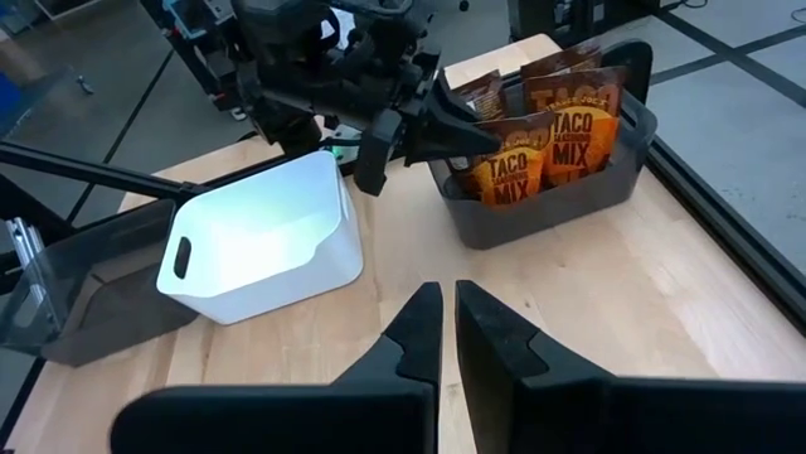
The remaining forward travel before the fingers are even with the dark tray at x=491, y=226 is 10.3 in.
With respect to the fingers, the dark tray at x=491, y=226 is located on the right.
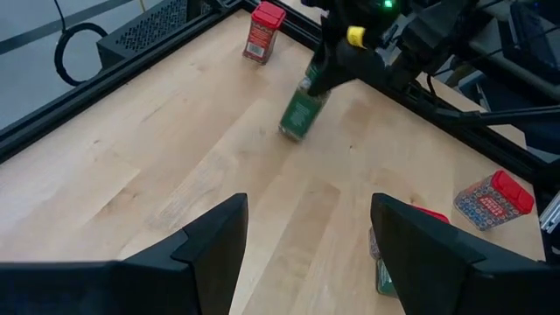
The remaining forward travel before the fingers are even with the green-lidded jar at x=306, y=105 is 11.5 in.
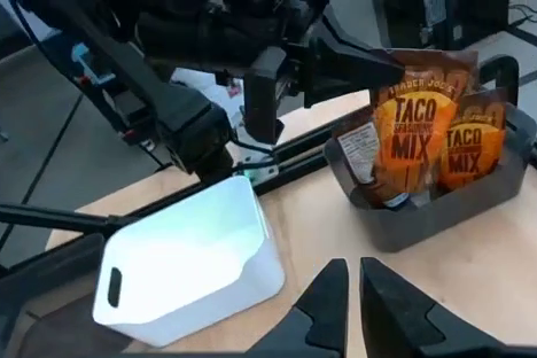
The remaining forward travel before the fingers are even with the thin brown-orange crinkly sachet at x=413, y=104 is 8.4 in.
